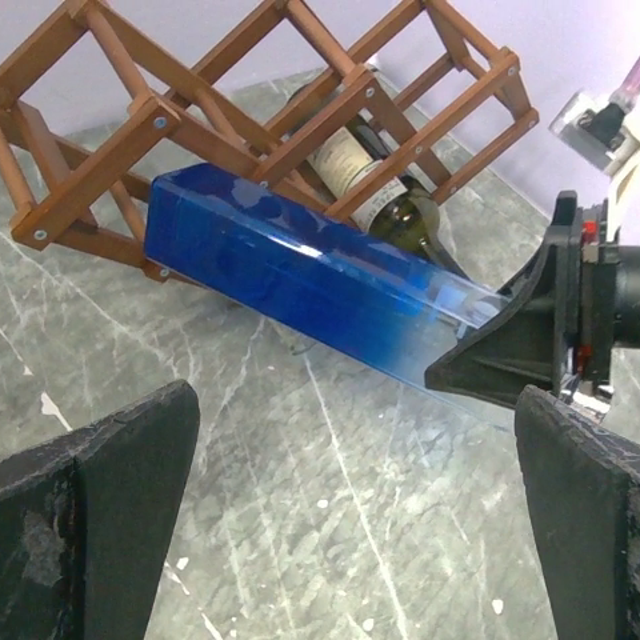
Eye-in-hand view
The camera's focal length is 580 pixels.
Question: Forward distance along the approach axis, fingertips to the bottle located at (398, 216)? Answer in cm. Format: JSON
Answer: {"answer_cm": 34.8}

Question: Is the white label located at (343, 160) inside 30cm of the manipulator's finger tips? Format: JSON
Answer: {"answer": false}

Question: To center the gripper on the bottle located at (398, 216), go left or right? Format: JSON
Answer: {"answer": "right"}

